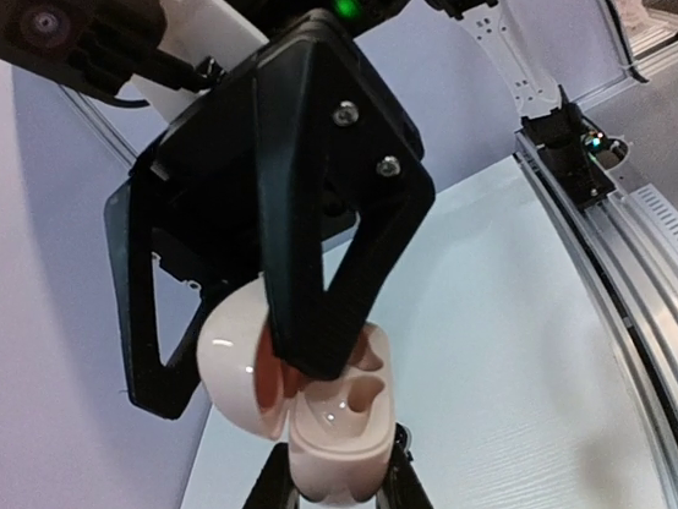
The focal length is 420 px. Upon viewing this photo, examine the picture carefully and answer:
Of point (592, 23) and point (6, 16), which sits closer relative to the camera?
point (6, 16)

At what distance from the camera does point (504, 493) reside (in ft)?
1.137

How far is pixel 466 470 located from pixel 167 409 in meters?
0.387

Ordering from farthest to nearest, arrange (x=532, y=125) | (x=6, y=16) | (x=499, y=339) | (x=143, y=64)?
(x=532, y=125) > (x=499, y=339) > (x=143, y=64) > (x=6, y=16)

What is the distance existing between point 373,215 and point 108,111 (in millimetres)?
941

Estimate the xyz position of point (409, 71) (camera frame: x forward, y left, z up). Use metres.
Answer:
(0.737, -0.135, 0.348)

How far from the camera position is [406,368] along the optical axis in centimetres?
55.3

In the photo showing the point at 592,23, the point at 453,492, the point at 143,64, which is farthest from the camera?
the point at 592,23

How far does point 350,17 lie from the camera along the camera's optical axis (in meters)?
0.201

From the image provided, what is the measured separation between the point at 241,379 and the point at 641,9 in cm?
122.7

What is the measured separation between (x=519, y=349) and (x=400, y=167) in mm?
420

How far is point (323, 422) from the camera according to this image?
0.073 meters

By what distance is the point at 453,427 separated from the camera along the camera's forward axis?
44.3cm

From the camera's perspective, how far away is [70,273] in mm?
647

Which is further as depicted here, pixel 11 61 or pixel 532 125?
pixel 532 125

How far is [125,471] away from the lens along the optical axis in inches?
22.26

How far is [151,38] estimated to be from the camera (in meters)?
0.095

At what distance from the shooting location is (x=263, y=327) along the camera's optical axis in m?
0.081

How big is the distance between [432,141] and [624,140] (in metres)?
0.386

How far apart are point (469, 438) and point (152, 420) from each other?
0.547m

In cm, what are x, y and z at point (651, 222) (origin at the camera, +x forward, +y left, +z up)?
(43.8, -40.8, 4.0)

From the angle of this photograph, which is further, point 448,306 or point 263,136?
point 448,306

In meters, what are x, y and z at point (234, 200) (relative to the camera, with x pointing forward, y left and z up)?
(0.145, 0.037, 0.019)
